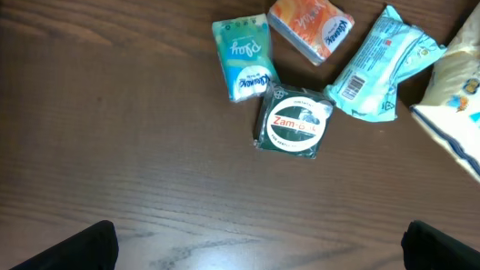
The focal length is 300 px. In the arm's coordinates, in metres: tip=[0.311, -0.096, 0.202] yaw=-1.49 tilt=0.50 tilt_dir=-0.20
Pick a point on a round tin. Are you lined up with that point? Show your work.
Round tin: at (295, 125)
Going straight down, the gripper lands at: (226, 170)
Offset right in the picture ≈ 0.062 m
Offset up in the picture ≈ 0.045 m
Picture right, in the arm's axes = (cos(yaw), sin(yaw)) = (cos(-1.49), sin(-1.49)) = (0.081, -0.997)
Picture up, in the arm's axes = (-sin(yaw), cos(yaw)) = (0.997, 0.081)
Move = offset right * picture right + offset up * picture up = 0.062 * (0.081, -0.997) + 0.045 * (0.997, 0.081) = (0.050, -0.058) m
Goal = tip + move = (0.311, -0.096) + (0.050, -0.058) = (0.361, -0.154) m
Distance to move = sqrt(0.050^2 + (-0.058)^2) = 0.077 m
Lined up (within 0.02 m)? 0.077 >= 0.02, so no
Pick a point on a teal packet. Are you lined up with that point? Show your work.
Teal packet: at (379, 61)
Going straight down, the gripper lands at: (226, 170)
Offset right in the picture ≈ 0.146 m
Offset up in the picture ≈ 0.111 m
Picture right, in the arm's axes = (cos(yaw), sin(yaw)) = (cos(-1.49), sin(-1.49)) = (0.081, -0.997)
Picture up, in the arm's axes = (-sin(yaw), cos(yaw)) = (0.997, 0.081)
Move = offset right * picture right + offset up * picture up = 0.146 * (0.081, -0.997) + 0.111 * (0.997, 0.081) = (0.122, -0.137) m
Goal = tip + move = (0.311, -0.096) + (0.122, -0.137) = (0.433, -0.233) m
Distance to move = sqrt(0.122^2 + (-0.137)^2) = 0.183 m
Lined up (within 0.02 m)? 0.183 >= 0.02, so no
